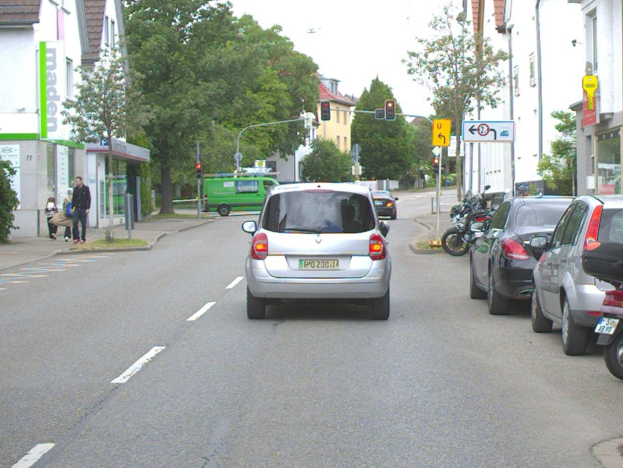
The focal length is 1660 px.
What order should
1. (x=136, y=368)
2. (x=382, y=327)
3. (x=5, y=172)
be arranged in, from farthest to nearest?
(x=5, y=172) → (x=382, y=327) → (x=136, y=368)

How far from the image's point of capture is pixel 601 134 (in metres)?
41.8

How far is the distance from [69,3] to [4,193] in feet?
55.1

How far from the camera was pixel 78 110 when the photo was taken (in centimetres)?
5272

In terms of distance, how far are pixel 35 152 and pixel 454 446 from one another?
144 feet

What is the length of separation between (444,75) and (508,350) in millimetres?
25665

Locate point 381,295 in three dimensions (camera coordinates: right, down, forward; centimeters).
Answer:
(77, 67, 1825)

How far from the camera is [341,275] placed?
18173mm

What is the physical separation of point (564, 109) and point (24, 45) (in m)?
17.0

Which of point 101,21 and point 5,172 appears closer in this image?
point 5,172

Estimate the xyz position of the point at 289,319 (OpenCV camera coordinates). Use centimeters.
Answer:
(-26, 99, 1936)

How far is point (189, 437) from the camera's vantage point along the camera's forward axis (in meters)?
10.2

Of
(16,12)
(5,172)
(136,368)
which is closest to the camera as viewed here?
(136,368)

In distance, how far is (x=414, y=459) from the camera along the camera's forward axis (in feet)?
31.1

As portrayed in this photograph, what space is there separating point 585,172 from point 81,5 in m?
20.7

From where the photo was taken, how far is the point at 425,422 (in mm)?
10872

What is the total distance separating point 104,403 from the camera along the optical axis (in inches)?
472

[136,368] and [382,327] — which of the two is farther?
[382,327]

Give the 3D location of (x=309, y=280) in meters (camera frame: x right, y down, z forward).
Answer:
(-0.02, 0.51, 18.17)

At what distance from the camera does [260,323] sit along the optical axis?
61.6ft

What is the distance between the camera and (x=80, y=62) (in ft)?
173

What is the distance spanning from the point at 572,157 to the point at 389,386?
3770cm
